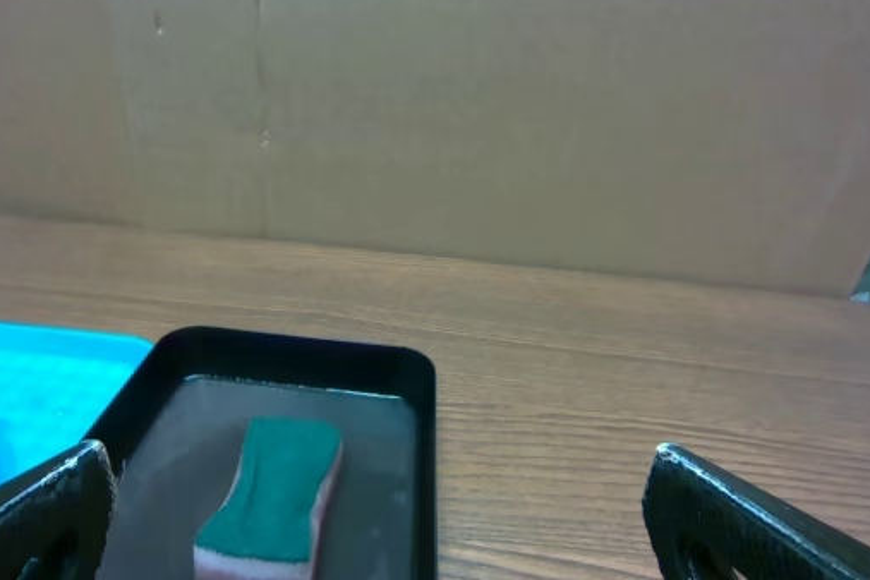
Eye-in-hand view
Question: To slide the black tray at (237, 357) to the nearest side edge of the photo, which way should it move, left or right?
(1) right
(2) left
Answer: (2)

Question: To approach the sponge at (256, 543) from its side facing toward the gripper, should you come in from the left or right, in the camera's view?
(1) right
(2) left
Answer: (1)

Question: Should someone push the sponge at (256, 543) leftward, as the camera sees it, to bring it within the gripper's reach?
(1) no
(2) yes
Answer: (1)

